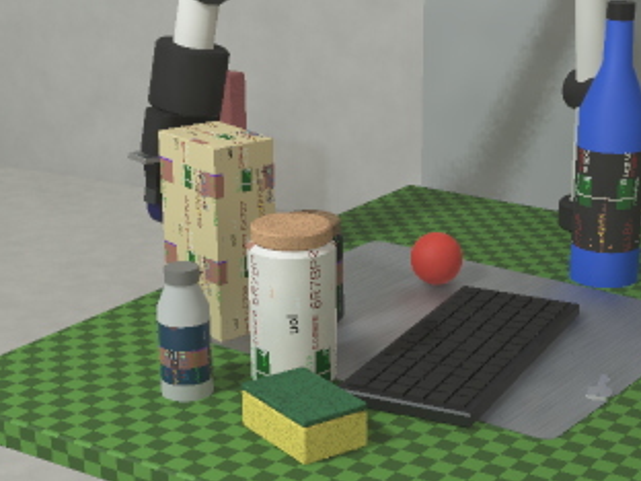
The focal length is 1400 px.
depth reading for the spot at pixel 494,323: 1.35 m.
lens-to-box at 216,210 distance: 1.32 m.
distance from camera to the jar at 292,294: 1.21 m.
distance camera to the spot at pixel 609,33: 1.45 m.
